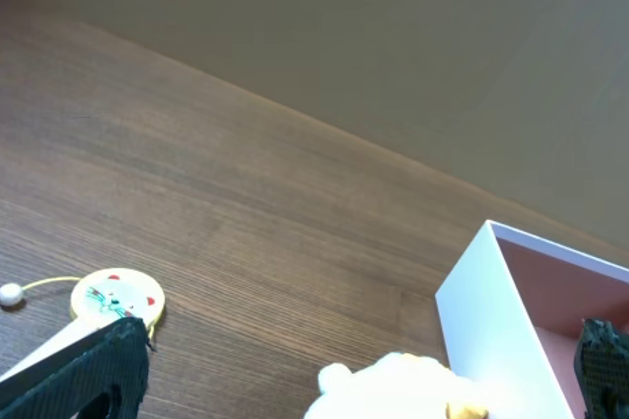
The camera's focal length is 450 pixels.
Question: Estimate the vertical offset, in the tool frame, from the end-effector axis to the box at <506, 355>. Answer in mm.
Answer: Down by 145 millimeters.

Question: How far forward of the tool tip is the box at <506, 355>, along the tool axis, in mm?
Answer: 130 millimeters.

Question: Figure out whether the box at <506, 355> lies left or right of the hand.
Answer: Right.

